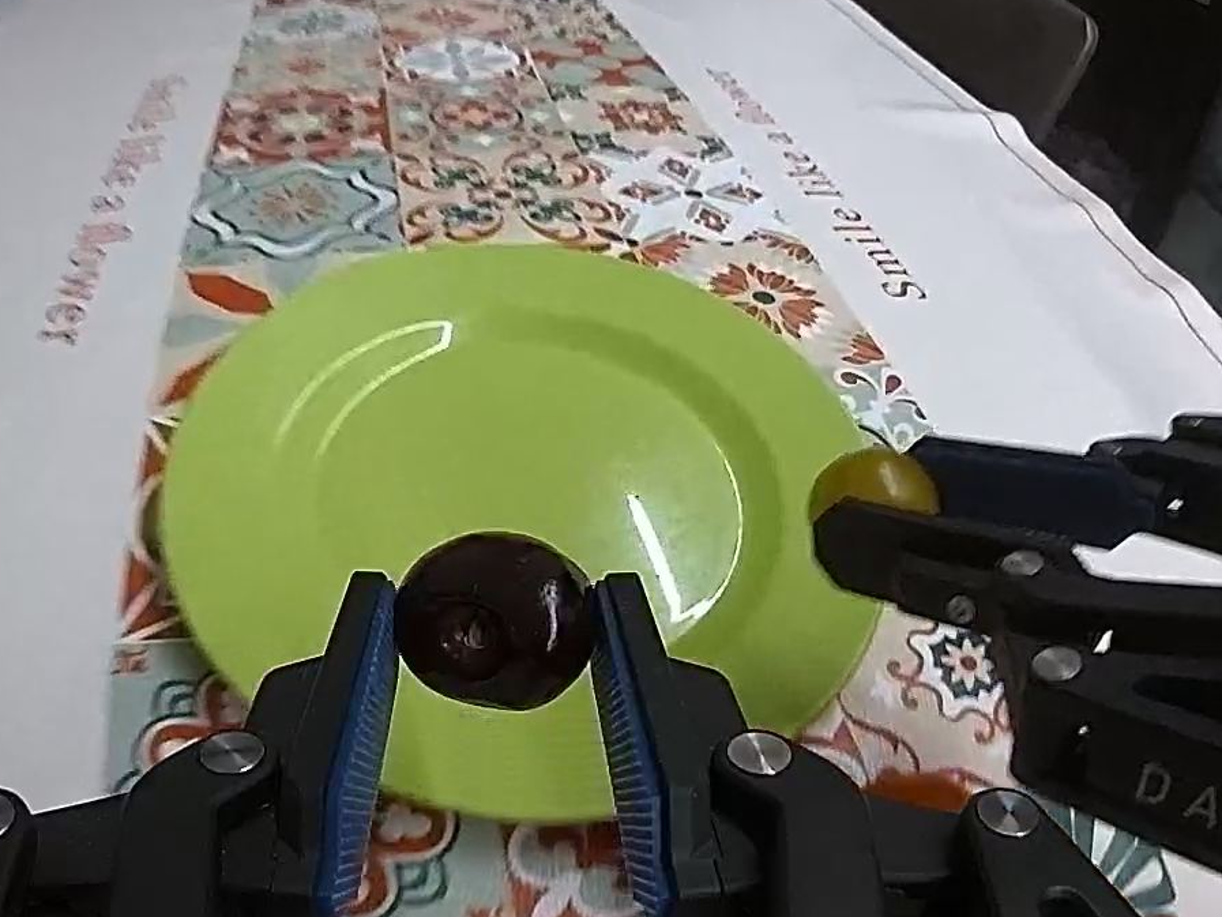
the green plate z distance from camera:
28.6 cm
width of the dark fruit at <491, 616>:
2.8 cm
